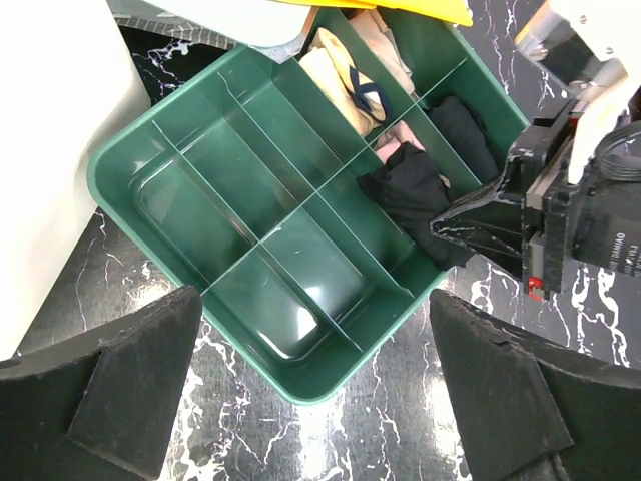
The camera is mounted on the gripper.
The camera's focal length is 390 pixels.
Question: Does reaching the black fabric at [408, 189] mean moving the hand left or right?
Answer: right

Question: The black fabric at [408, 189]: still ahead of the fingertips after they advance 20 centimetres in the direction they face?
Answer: no

